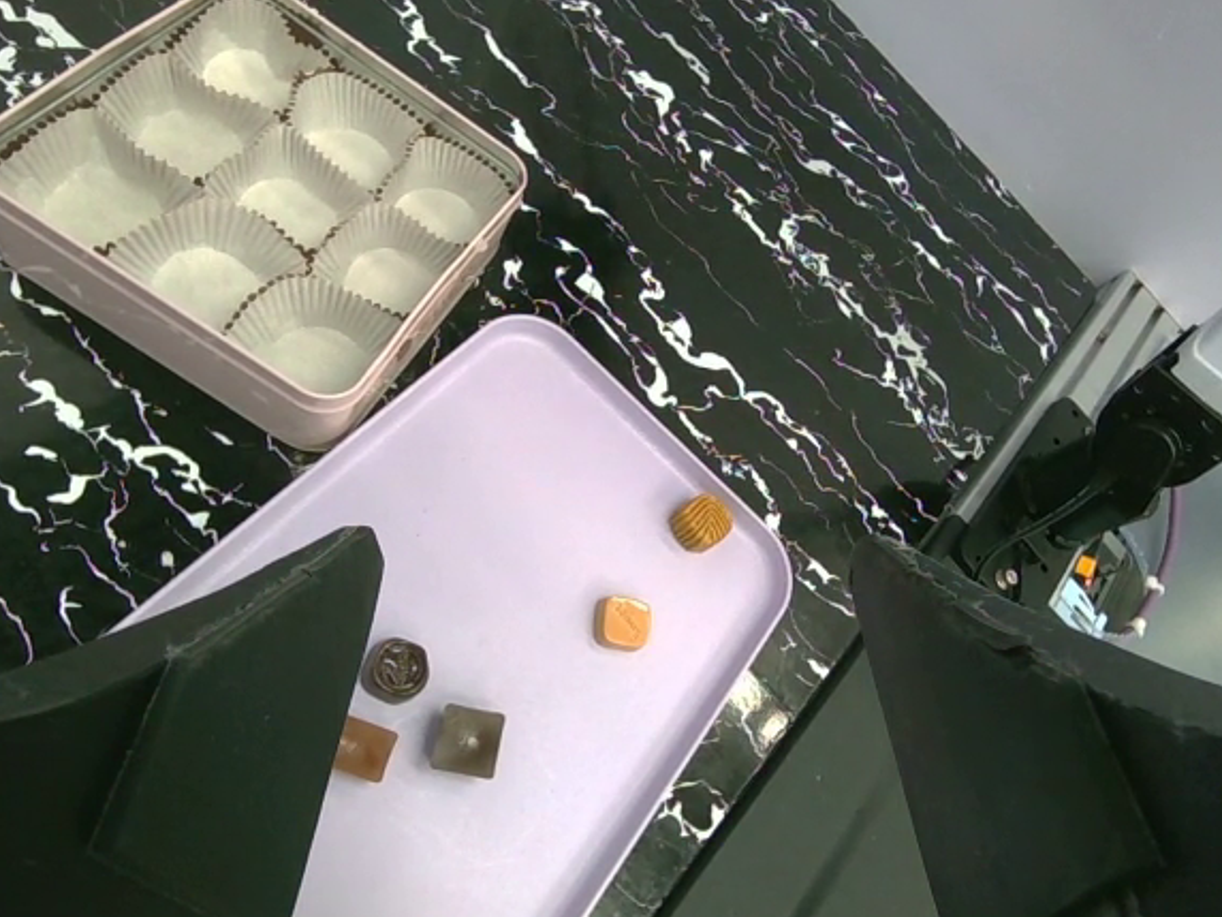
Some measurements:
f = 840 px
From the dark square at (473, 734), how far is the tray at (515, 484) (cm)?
roughly 12.6 cm
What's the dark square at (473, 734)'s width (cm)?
I'd say 2.6 cm.
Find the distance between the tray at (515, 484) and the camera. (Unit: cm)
I'd say 42.4 cm.
